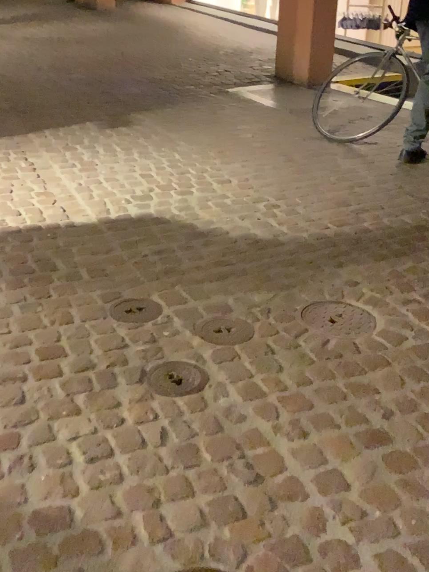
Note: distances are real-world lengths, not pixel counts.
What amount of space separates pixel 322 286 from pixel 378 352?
0.50m

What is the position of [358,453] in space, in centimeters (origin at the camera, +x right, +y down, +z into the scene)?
(40, 46, 199)

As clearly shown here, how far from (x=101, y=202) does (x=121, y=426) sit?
5.92ft

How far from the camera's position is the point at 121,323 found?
2564mm

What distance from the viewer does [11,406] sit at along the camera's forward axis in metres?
2.09

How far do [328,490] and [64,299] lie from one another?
129cm

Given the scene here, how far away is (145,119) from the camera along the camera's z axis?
16.1ft

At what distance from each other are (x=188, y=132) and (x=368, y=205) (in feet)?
4.95

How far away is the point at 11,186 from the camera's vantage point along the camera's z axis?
3.75 m

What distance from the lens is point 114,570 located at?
1.59 m

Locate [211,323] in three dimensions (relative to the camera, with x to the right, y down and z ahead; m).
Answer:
(-0.01, 0.13, 2.59)

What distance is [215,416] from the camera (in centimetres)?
211

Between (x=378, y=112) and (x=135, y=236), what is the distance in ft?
7.72

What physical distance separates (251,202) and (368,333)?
132 cm

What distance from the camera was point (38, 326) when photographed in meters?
2.50

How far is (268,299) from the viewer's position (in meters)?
2.77

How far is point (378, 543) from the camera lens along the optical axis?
1711mm

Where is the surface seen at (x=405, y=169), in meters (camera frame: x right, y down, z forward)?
(1.14, -0.70, 4.27)
